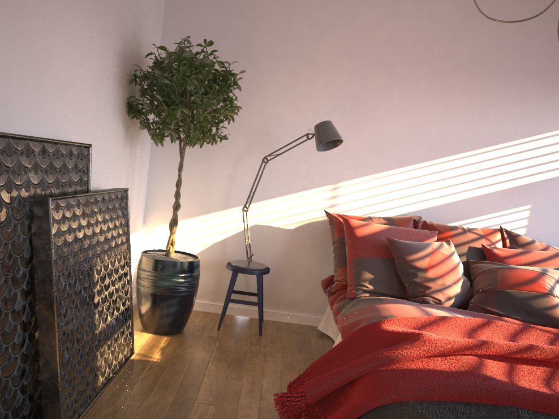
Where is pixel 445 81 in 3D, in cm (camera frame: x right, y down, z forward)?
(129, -99, 398)

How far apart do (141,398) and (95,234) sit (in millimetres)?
863

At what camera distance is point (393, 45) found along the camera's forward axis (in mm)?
3961

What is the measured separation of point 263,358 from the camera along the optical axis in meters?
3.26

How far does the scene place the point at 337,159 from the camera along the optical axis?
403 centimetres

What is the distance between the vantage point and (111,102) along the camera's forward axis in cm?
302

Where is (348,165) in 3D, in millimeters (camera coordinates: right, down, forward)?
(549, -346, 4034)

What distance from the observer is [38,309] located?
200 centimetres

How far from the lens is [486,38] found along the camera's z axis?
3.95 metres

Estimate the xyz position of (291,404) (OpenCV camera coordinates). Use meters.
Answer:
(0.05, 0.84, 2.11)

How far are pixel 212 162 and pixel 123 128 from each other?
2.92 feet

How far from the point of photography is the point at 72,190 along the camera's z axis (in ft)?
7.75

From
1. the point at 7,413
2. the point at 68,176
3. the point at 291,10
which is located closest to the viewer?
the point at 7,413

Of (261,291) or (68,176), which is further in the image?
(261,291)

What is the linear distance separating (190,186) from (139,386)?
182cm

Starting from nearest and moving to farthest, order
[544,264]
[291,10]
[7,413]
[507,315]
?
[7,413] < [507,315] < [544,264] < [291,10]

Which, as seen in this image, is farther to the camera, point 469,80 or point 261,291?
point 469,80

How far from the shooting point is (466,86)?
3983 millimetres

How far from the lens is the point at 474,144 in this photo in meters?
4.02

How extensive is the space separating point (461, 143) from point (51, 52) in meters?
3.04

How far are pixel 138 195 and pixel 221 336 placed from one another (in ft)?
4.08

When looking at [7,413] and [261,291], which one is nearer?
[7,413]

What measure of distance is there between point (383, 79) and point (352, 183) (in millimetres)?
837
